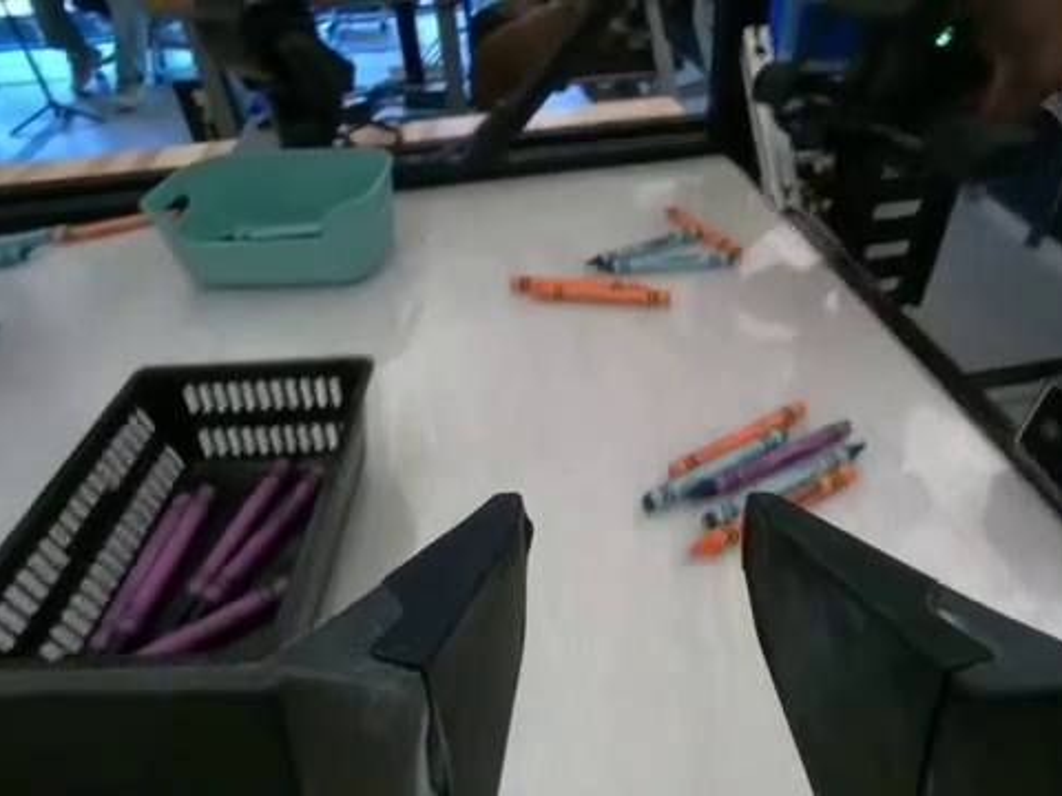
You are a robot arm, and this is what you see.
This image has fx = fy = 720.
Query: Suppose a robot must pull the orange wax crayon at <795, 410>, not push it, so it lines up with the image centre. Which side of the orange wax crayon at <795, 410> should the gripper hold, left or right?
Result: left
Query: With y pointing up, when moving the mouse from the purple crayon at <248, 609> to the orange wax crayon at <795, 410>, is the vertical offset negative or positive?
Result: positive
Query: If this photo were printed on thin paper, held up to a light and viewed from the back, on which side would the black basket at <200, 423> be: right or left?
Result: right
Query: Which appears later when sweeping across the photo from left to right, the purple crayon at <248, 609> or the orange wax crayon at <795, 410>?
Result: the orange wax crayon
Query: After mirroring the image top-to-bottom, which would appear higher, the orange wax crayon at <795, 410> or the purple crayon at <248, 609>?
Result: the purple crayon
Query: If a crop mistakenly cut the purple crayon at <248, 609> out of the photo, which half was removed, right or left?
Result: left
